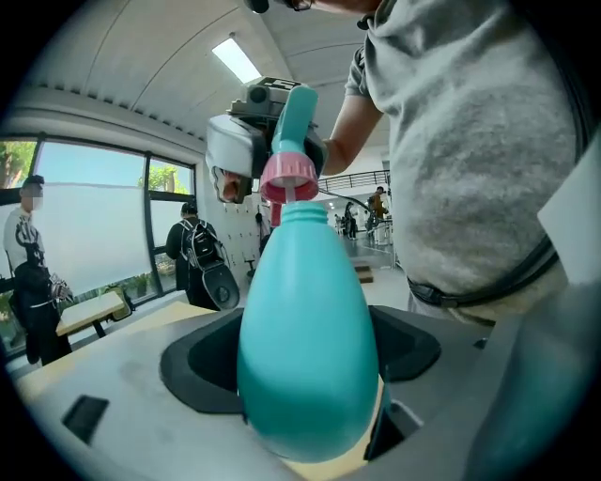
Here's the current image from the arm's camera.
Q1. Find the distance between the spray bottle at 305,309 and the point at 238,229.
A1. ~2.72 m

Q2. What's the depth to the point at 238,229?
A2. ~2.50 m

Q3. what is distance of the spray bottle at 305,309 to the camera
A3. ~0.07 m

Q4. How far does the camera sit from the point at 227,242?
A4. ~2.21 m

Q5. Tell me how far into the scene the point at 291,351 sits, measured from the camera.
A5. ~0.07 m

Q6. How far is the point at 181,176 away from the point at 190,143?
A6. ~0.64 m

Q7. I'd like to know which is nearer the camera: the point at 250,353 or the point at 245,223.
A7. the point at 250,353

